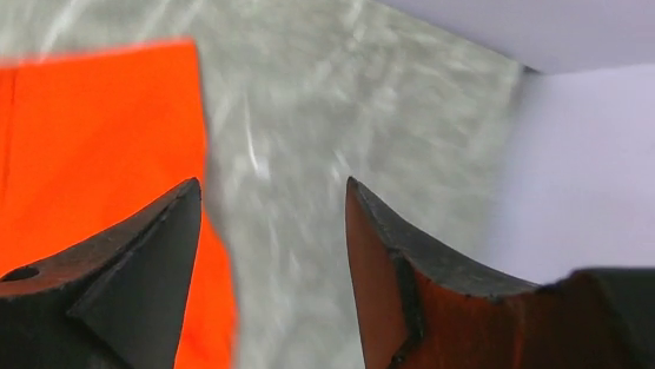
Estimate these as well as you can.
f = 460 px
[request] From fingertips to the orange cloth located at (x=35, y=155), what's the distance? [millimeters]
[reply] 187 millimetres
